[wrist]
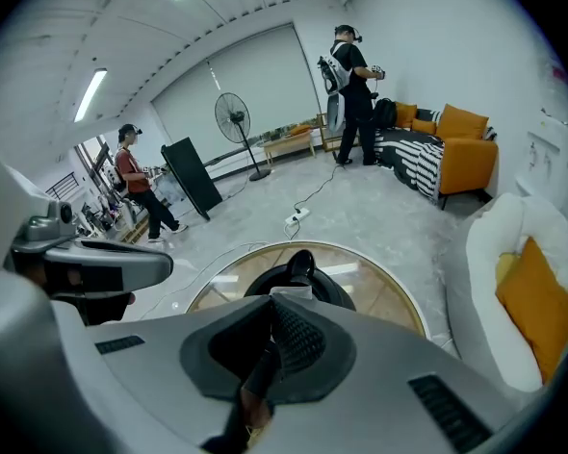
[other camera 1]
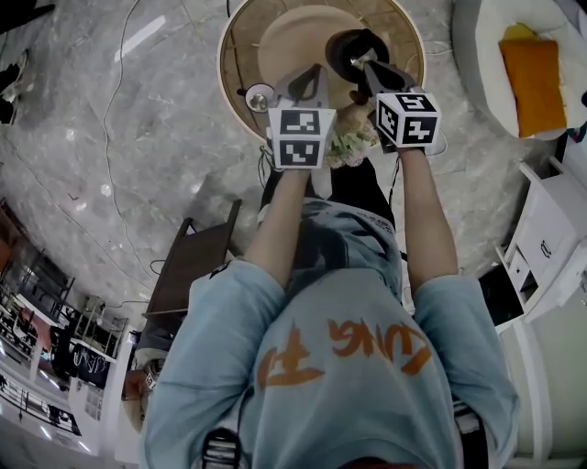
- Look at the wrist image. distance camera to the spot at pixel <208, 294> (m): 0.40
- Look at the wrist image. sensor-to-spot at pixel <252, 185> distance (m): 2.17
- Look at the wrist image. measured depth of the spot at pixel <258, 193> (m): 1.86
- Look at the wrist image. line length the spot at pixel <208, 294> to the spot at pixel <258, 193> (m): 1.61
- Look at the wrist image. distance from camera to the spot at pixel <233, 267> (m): 0.46
